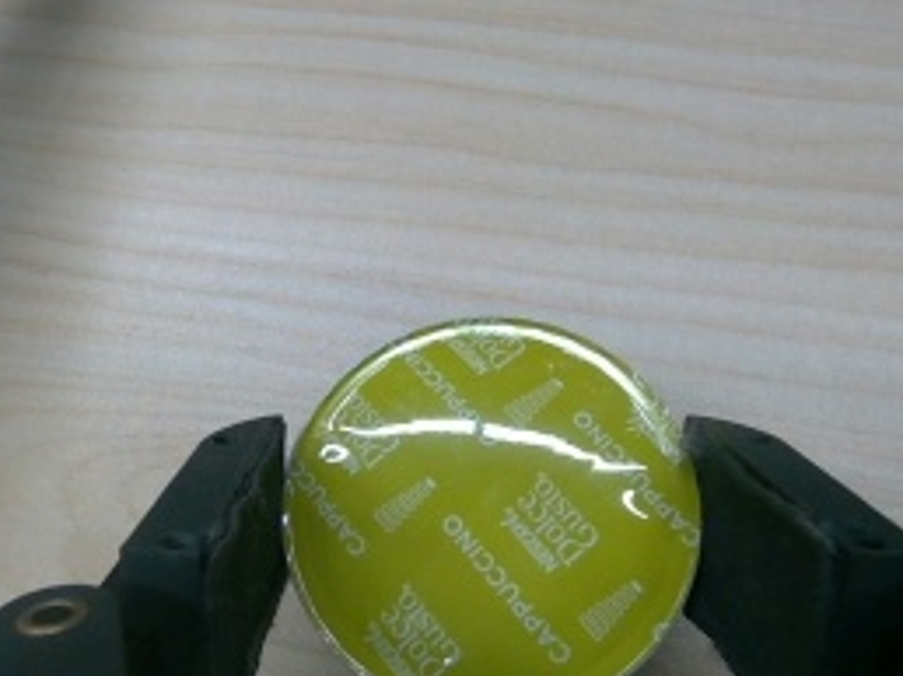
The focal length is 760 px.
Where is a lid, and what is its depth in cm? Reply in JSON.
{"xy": [491, 513], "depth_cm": 8.3}
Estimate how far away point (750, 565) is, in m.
0.078
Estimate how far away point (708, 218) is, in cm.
15.0
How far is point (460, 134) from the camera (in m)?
0.163
